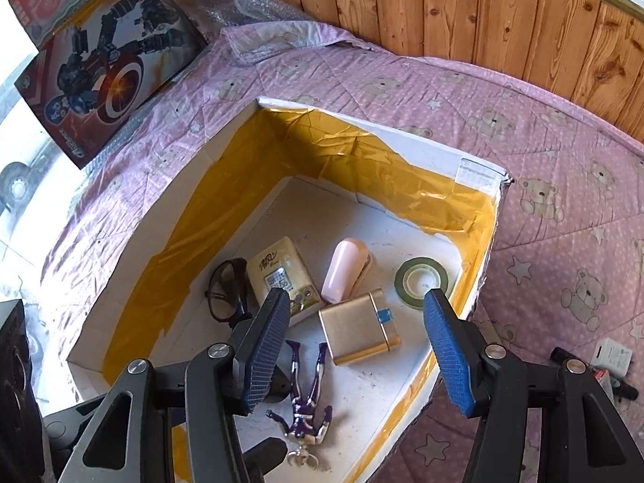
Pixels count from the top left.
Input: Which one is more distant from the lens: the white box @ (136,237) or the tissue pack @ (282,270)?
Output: The tissue pack is deeper.
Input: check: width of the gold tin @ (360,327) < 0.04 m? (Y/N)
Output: N
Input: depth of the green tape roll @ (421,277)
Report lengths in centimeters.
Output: Roughly 25.5 cm.
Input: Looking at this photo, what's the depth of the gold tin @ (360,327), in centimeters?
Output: Depth: 20.3 cm.
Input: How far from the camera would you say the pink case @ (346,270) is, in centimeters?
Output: Roughly 23.7 cm from the viewpoint.
